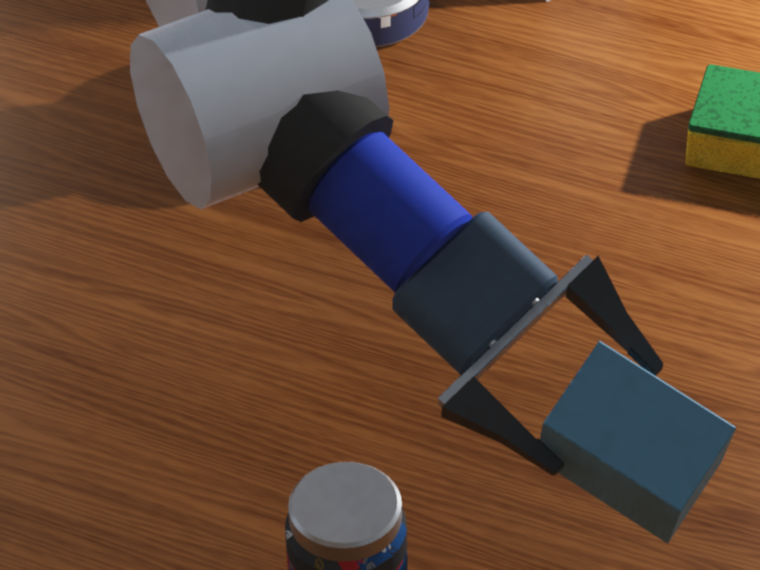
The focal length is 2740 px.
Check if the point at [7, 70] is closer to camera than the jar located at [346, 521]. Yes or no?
no
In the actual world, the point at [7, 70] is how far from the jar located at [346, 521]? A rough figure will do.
0.6 metres
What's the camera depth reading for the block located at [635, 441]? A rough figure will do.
1.5 metres
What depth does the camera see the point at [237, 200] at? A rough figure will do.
1.8 metres
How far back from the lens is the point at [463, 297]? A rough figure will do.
1.5 metres
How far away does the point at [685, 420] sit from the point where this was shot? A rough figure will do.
1.5 metres
